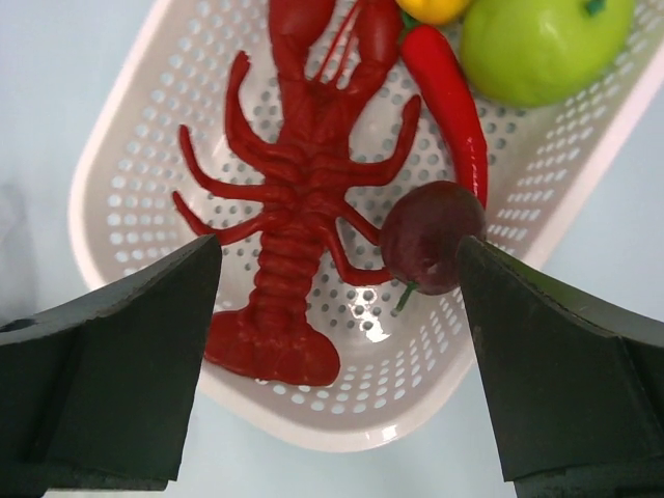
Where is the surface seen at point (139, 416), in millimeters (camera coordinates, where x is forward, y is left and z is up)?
(90, 44, -41)

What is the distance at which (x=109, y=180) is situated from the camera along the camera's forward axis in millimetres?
253

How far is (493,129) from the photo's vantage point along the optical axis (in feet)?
0.924

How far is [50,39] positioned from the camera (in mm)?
381

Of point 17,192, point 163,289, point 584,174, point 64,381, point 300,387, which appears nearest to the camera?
point 64,381

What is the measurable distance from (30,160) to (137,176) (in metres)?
0.173

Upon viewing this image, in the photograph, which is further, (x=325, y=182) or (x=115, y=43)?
(x=115, y=43)

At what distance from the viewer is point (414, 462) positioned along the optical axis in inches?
10.86

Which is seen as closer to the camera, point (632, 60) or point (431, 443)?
point (632, 60)

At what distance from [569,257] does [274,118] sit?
0.739 feet

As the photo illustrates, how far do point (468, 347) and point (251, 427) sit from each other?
0.180 m

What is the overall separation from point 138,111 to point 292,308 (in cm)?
15.1

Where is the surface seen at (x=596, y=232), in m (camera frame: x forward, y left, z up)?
(0.265, -0.165, 0.000)

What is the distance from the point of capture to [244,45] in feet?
0.946

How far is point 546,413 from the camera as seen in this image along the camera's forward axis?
0.085 metres

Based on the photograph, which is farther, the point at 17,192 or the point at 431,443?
the point at 17,192

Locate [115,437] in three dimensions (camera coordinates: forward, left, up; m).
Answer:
(0.080, 0.045, -0.041)

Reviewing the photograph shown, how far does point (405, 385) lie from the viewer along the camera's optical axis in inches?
9.06

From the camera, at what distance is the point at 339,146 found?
265 millimetres

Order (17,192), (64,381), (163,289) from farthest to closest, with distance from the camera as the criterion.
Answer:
(17,192) → (163,289) → (64,381)

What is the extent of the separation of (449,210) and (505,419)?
0.417ft

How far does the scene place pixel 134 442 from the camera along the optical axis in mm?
88

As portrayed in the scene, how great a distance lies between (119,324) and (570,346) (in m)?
0.087
